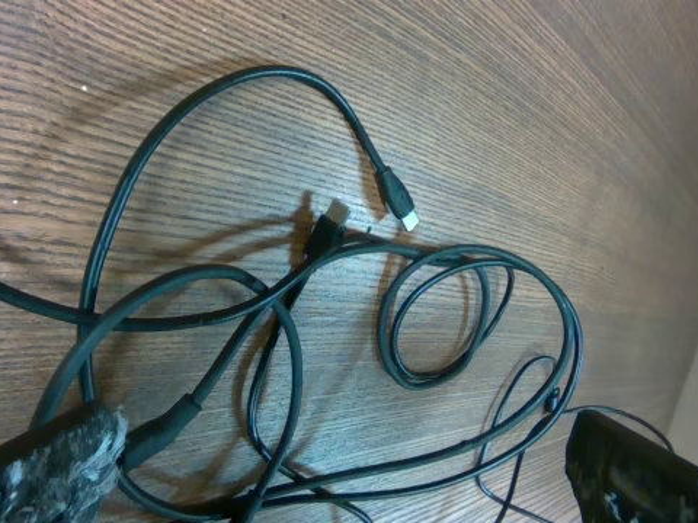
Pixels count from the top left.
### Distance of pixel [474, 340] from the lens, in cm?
Around 27.2 centimetres.

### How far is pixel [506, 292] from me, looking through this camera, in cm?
Pixel [506, 292] sits about 28.5 centimetres away.

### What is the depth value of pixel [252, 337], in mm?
Approximately 172 millimetres.

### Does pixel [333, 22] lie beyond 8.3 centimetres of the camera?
yep

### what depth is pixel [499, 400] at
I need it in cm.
The depth is 31.7 centimetres.

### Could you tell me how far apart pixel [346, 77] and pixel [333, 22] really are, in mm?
Looks like 19 millimetres.

